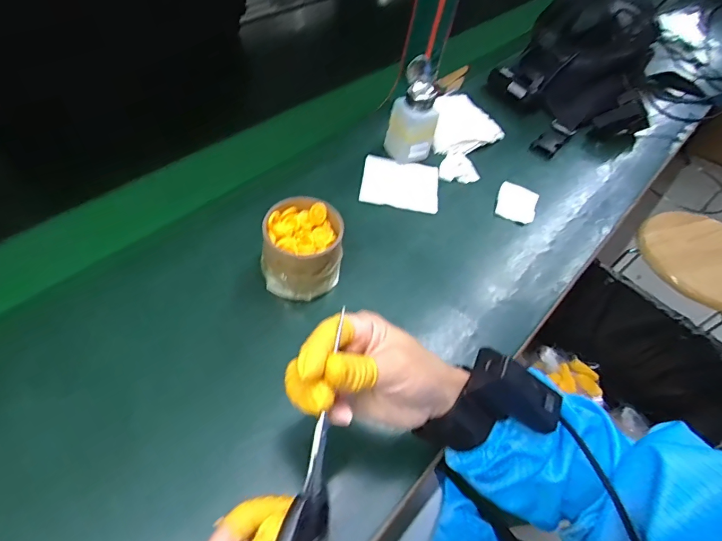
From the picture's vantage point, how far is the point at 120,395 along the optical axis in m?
0.363

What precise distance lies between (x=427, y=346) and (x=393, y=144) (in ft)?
0.989

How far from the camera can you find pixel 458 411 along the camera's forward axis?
303 mm

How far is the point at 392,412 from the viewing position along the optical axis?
1.000ft

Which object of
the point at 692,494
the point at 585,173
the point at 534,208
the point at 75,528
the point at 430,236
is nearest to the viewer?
the point at 692,494

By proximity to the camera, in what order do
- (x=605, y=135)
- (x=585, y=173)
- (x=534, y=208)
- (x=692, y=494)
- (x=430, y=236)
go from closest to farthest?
1. (x=692, y=494)
2. (x=430, y=236)
3. (x=534, y=208)
4. (x=585, y=173)
5. (x=605, y=135)

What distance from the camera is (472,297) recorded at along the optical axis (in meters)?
0.484

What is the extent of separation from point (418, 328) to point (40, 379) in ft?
1.190

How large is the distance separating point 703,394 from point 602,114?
1.612 feet

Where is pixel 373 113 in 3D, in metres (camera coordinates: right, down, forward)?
(0.018, -0.236, 0.637)

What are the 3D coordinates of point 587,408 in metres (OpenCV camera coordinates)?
(0.185, 0.114, 0.363)

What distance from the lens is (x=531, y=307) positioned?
18.95 inches

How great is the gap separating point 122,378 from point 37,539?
0.418ft

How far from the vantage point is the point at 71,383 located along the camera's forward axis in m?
0.357

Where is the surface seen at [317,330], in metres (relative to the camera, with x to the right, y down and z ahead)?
(-0.028, 0.038, 0.263)

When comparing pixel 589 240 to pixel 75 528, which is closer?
pixel 75 528

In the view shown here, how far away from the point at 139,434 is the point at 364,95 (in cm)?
53.0

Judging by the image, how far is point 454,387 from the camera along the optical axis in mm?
308

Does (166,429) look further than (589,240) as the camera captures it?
No

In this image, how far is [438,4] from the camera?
54.1cm

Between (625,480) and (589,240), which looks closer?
(625,480)

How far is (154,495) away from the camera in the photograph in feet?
1.079

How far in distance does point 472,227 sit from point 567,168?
220mm
